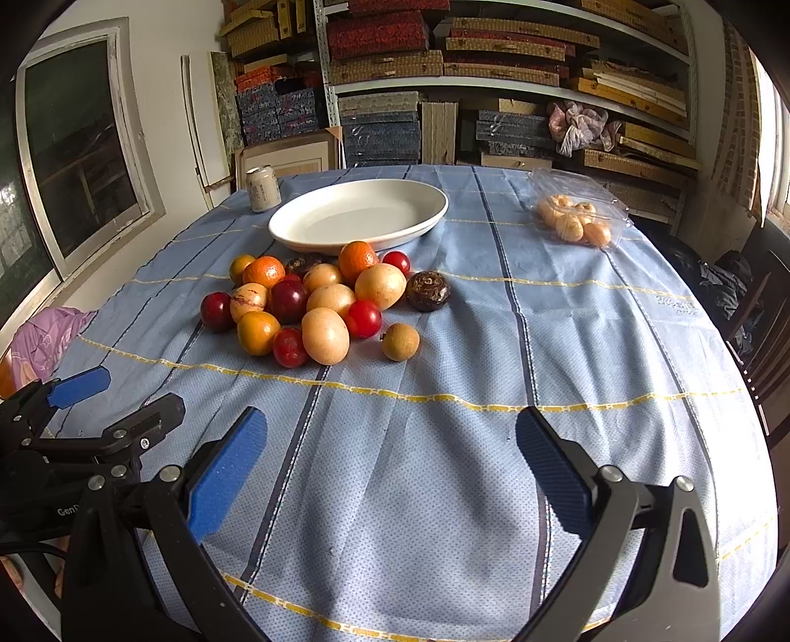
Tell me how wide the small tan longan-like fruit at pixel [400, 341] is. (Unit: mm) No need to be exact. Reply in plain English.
That'd be about 29 millimeters.
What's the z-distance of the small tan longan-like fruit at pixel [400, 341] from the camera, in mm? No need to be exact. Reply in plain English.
Estimated at 227 millimeters.
